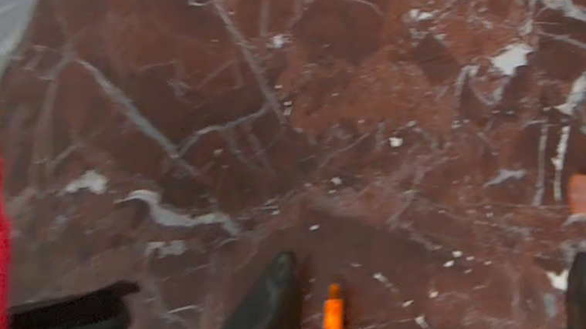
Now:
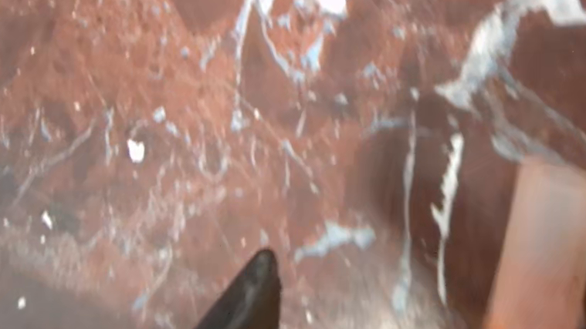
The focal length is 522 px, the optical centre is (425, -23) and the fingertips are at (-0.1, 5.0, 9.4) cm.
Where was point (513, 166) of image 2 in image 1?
out of view
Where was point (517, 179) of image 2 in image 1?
out of view
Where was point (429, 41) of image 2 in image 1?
[553, 87]
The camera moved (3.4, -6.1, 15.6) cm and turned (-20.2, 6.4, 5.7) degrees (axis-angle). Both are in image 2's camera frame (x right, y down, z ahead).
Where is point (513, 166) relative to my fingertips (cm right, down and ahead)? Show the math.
Match in image 1: out of view, so can't triangulate
Depth ~ 10.5 cm
Right of the camera ~ 1.8 cm
Down from the camera ~ 3.6 cm
From the fingertips = (right, down, depth) - fingertips = (1.8, 3.6, 10.5) - (-0.1, 5.0, 9.4) = (1.9, -1.4, 1.1) cm
Between the fingers? no
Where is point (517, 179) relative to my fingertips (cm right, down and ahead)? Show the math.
Match in image 1: out of view, so can't triangulate
Depth ~ 10.4 cm
Right of the camera ~ 1.8 cm
Down from the camera ~ 3.8 cm
From the fingertips = (right, down, depth) - fingertips = (1.8, 3.8, 10.4) - (-0.1, 5.0, 9.4) = (1.9, -1.2, 1.0) cm
Between the fingers? maybe
